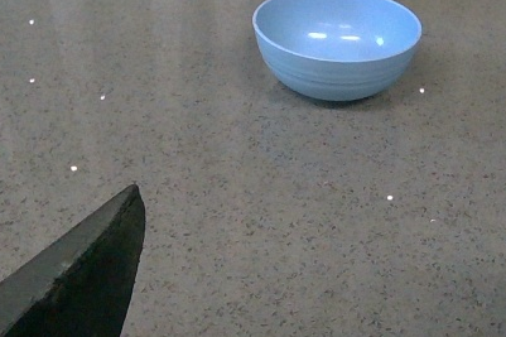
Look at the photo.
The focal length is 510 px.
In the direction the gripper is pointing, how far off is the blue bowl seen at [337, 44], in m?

0.359 m along the approach axis.

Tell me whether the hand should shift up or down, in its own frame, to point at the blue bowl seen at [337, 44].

Shift down.

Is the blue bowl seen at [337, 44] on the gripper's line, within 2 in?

no

